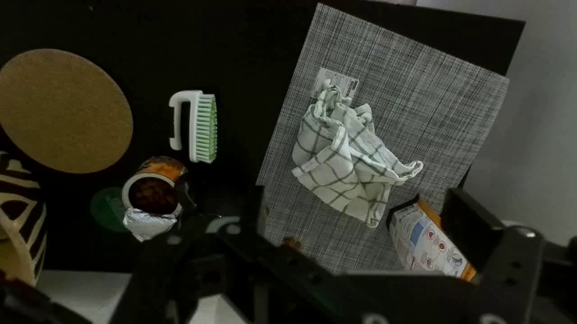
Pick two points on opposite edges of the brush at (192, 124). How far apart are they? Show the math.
True size ≈ 10.2 cm
Opposite edges: (192, 90), (193, 162)
Apparent size = √((193 − 192)² + (162 − 90)²) = 72 px
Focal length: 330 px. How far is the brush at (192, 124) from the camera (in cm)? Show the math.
Depth = focal length × true size ÷ apparent size = 330 × 10.2 ÷ 72 = 46.7 cm
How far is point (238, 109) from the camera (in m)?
0.490
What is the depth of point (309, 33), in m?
0.450
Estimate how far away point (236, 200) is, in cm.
55.4
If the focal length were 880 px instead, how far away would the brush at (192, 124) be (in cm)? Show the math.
Depth = focal length × true size ÷ apparent size = 880 × 10.2 ÷ 72 = 124.7 cm
